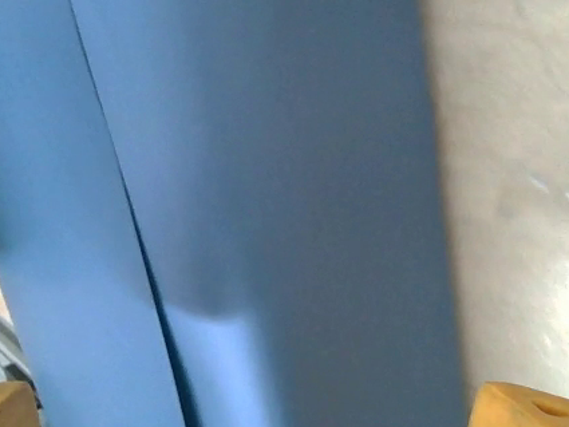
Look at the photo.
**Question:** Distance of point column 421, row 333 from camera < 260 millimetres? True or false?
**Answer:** True.

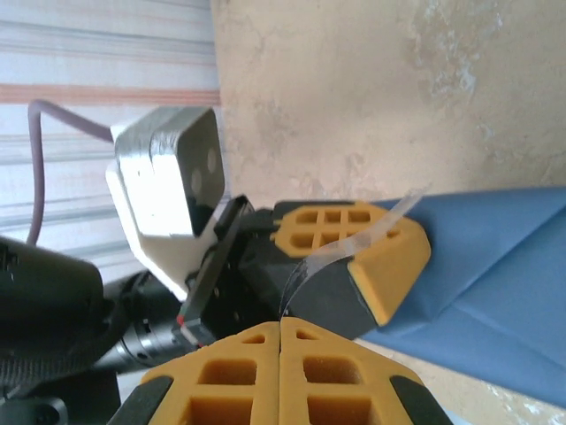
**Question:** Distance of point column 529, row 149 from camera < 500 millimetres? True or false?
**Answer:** True.

